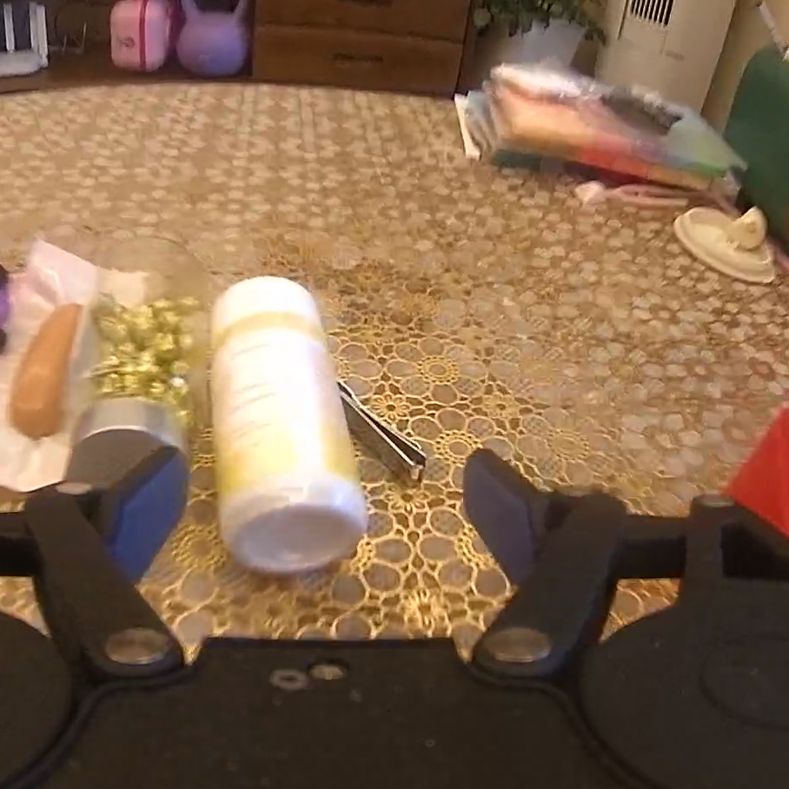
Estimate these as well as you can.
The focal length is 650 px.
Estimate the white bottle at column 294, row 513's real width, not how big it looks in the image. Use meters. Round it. 0.04 m.
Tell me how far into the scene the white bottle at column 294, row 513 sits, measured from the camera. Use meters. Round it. 0.18 m.
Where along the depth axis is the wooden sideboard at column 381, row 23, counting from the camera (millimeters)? 1413 mm.
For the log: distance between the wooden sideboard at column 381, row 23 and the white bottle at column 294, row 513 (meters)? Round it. 1.44 m.
